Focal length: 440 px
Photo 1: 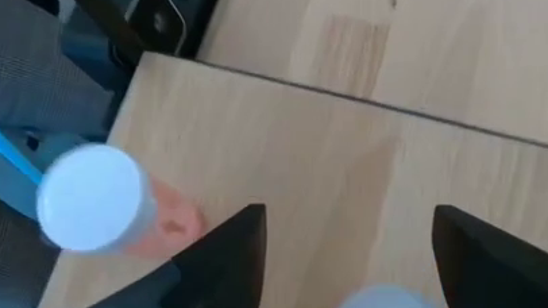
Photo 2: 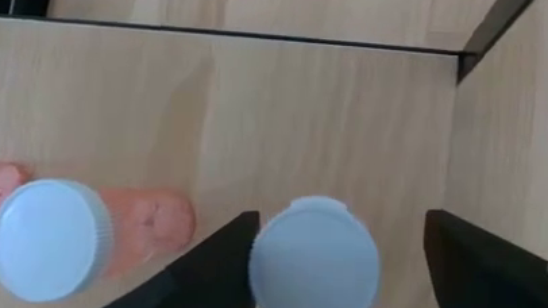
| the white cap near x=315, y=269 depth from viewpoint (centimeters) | 8.0 |
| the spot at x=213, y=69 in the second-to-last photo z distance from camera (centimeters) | 18.4 |
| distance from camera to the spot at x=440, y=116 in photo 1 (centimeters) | 21.2 |
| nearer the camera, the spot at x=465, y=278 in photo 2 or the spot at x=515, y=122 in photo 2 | spot at x=465, y=278 in photo 2 |
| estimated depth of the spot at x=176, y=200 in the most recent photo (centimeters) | 15.3 |
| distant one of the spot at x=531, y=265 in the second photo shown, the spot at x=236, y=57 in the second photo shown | spot at x=236, y=57 in the second photo shown |
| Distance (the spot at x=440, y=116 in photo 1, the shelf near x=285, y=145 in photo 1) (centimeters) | 9.0 |
